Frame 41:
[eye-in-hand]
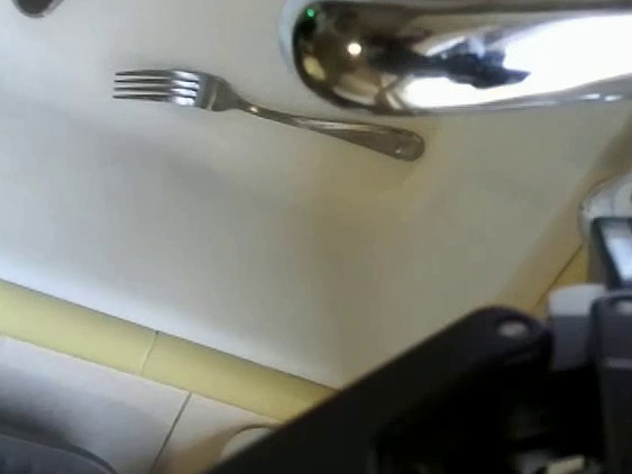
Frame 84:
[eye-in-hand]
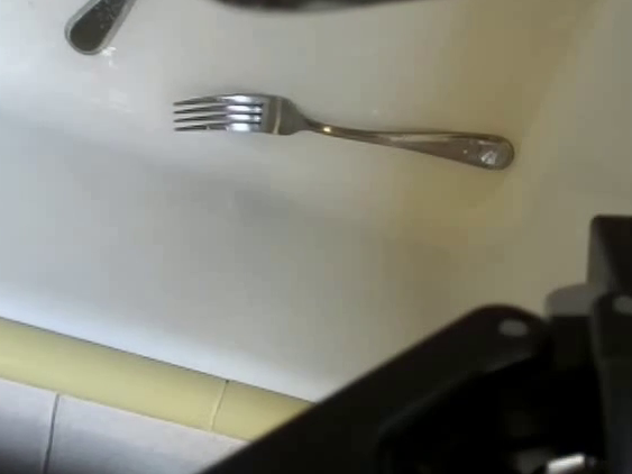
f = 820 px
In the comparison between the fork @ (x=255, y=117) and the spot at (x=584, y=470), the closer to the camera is the spot at (x=584, y=470).
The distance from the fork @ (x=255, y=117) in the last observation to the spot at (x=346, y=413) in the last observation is forty-five centimetres.
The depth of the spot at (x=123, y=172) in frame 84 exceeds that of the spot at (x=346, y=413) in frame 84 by forty-four centimetres.
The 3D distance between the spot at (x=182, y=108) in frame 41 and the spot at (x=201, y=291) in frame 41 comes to fourteen centimetres.
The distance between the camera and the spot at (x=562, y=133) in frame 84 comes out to fifty-one centimetres.
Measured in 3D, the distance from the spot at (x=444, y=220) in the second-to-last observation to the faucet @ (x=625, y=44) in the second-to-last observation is forty-four centimetres.
